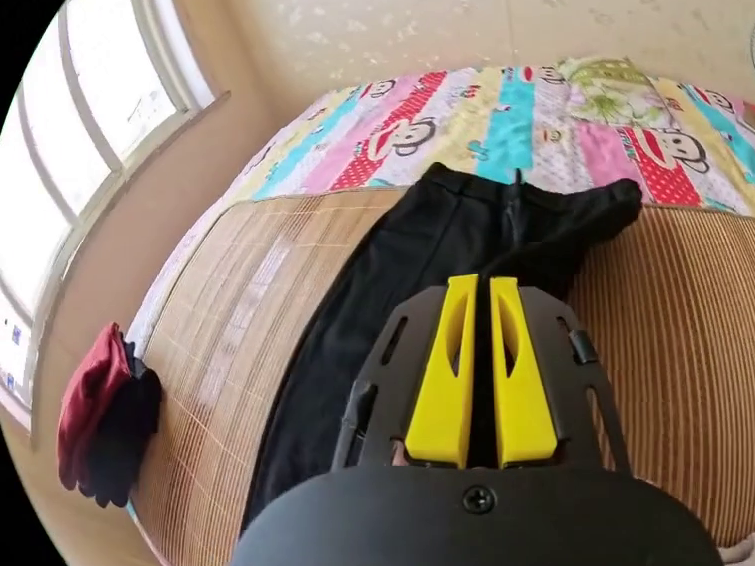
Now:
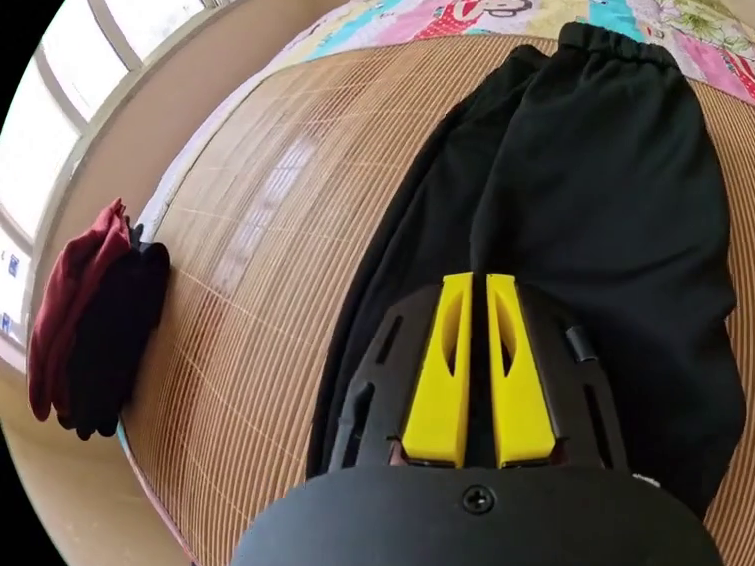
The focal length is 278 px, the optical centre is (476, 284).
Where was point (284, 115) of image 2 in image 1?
[234, 266]
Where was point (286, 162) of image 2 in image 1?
[234, 321]
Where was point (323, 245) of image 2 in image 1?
[256, 401]
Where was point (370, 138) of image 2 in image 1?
[284, 312]
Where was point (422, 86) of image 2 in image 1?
[322, 257]
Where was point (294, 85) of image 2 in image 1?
[243, 229]
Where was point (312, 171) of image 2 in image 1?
[249, 336]
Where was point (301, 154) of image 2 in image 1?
[243, 316]
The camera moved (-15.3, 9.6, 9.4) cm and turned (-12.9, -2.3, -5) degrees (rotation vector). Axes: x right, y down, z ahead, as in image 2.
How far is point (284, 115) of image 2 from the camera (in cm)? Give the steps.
Same point in image 1: (234, 266)
Lens distortion: too large to triangulate
Estimated depth ≈ 33.9 cm
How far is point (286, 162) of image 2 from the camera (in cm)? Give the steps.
Same point in image 1: (234, 321)
Lens distortion: too large to triangulate
Estimated depth ≈ 28.4 cm
